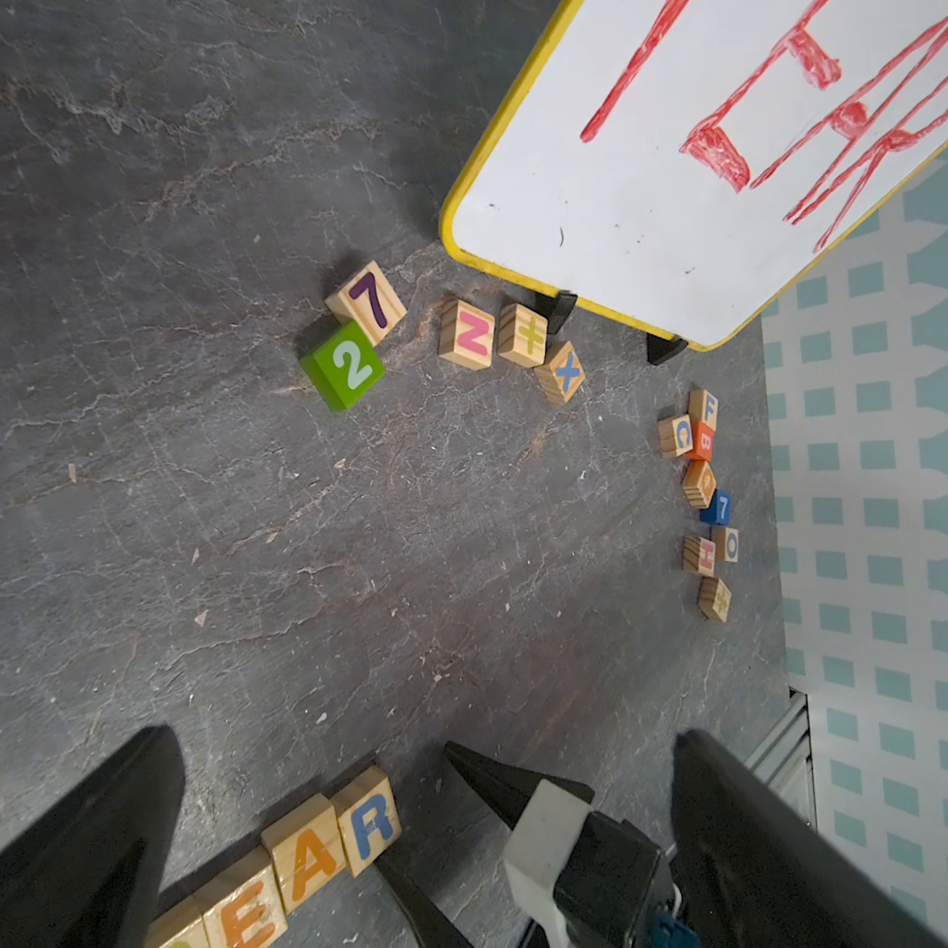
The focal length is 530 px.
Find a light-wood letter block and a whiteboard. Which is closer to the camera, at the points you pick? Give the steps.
Light-wood letter block: pixel (364, 804), depth ≈ 25.0 cm
Whiteboard: pixel (701, 136), depth ≈ 28.4 cm
Depths: 25.0 < 28.4
Closer to the camera: light-wood letter block
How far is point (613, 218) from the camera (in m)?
0.306
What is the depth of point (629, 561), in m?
0.424
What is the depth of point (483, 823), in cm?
31.4
